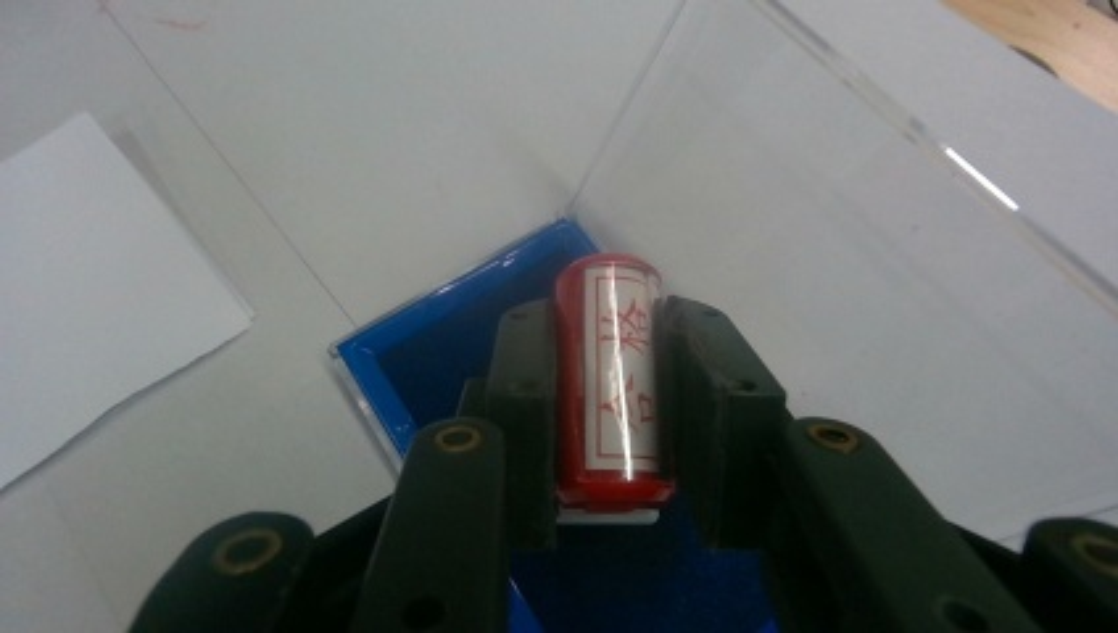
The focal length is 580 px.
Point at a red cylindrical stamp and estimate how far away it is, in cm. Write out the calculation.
Position in the image: (607, 286)
Edge pixels: (608, 254), (616, 509)
Span in the image = sqrt((616 - 608)^2 + (509 - 254)^2) = 255 px
True span: about 4.2 cm
Depth = focal length * true span / span in the image = 580 * 4.2 / 255 = 9.6 cm
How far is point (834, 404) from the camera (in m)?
0.182
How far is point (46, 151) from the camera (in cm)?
19.4
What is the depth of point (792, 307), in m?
0.195
